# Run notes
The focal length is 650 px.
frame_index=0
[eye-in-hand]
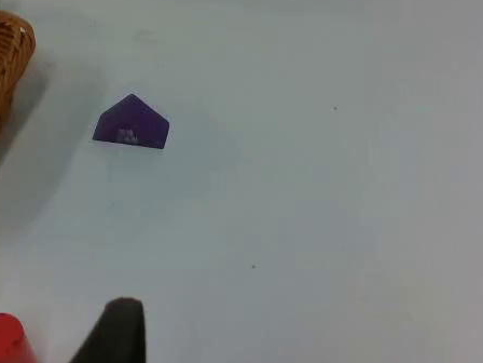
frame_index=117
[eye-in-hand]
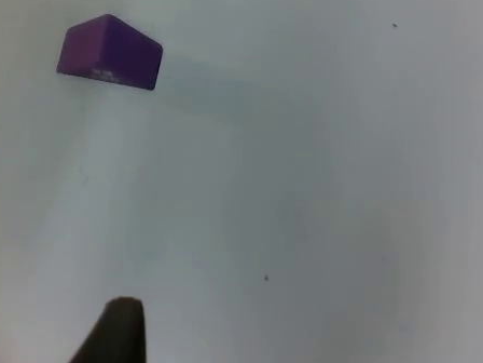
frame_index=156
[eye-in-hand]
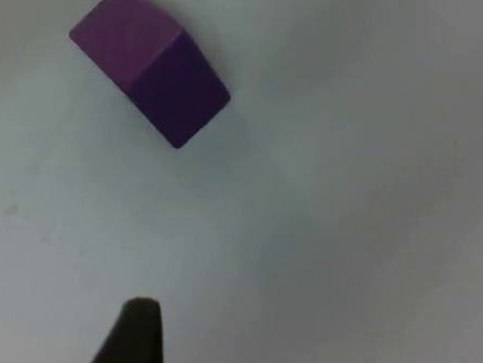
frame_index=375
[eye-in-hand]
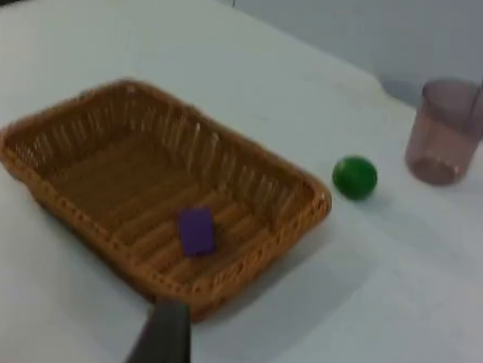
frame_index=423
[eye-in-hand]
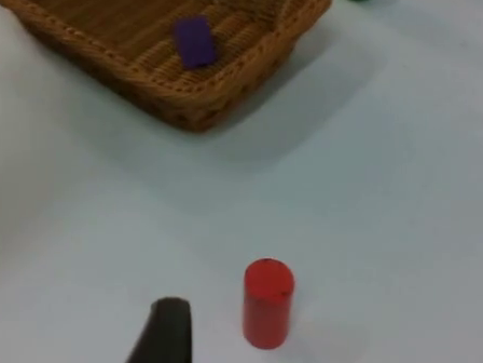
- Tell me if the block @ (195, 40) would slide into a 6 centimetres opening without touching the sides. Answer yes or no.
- yes
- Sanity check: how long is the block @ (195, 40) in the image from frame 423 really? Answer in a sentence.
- Measured end to end, the block @ (195, 40) in the image from frame 423 is approximately 4.7 centimetres.
